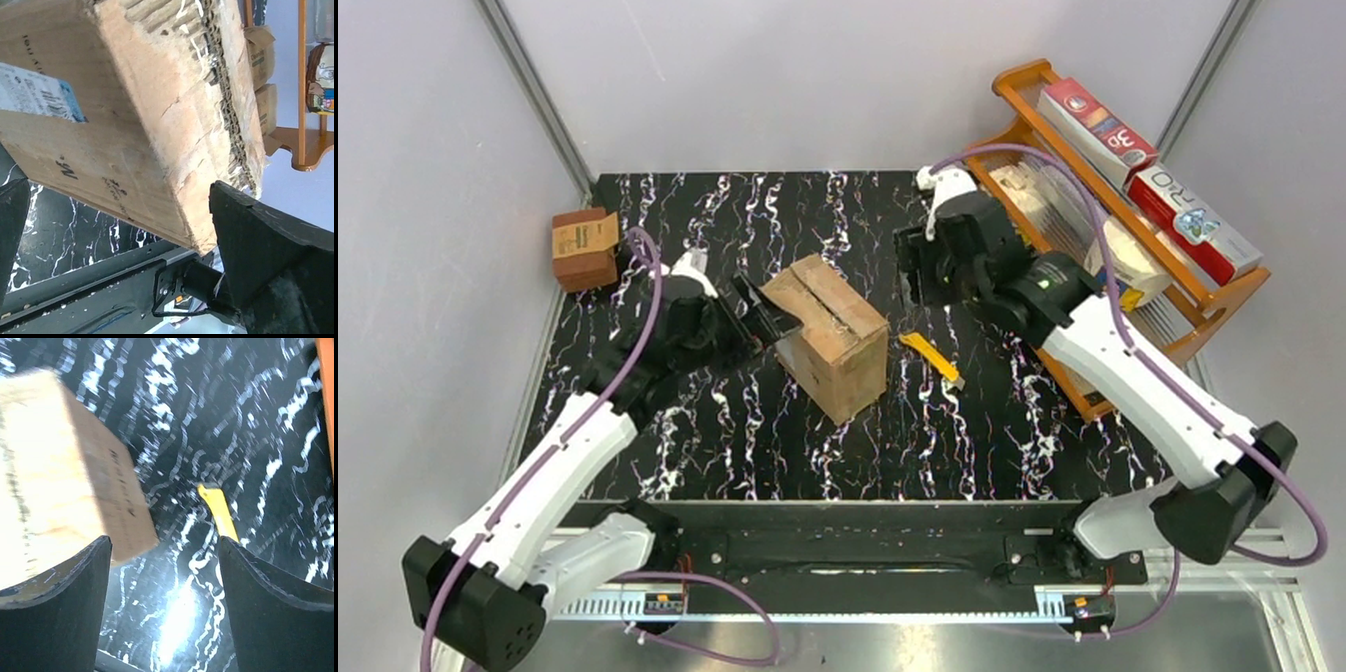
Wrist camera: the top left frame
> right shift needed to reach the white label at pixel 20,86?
No.
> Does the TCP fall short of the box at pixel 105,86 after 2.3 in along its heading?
No.
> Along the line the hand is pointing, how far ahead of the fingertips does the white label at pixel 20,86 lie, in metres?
About 0.071 m.
